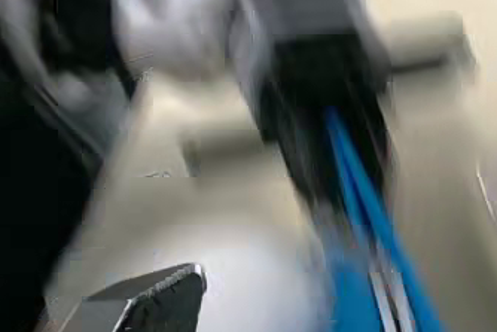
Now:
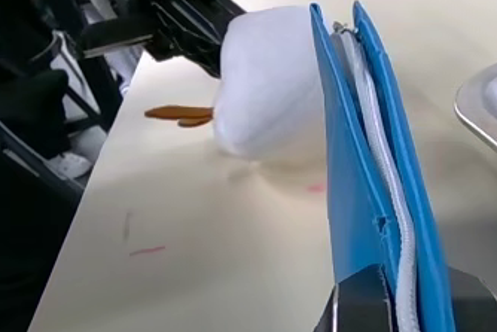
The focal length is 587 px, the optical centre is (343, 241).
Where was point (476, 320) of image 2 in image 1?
on the gripper
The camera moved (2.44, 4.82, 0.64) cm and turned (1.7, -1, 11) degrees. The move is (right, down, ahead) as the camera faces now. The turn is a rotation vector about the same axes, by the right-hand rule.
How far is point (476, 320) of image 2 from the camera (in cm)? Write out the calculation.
Match in image 1: it moves with the camera, so can't triangulate
Depth ≈ 7.1 cm
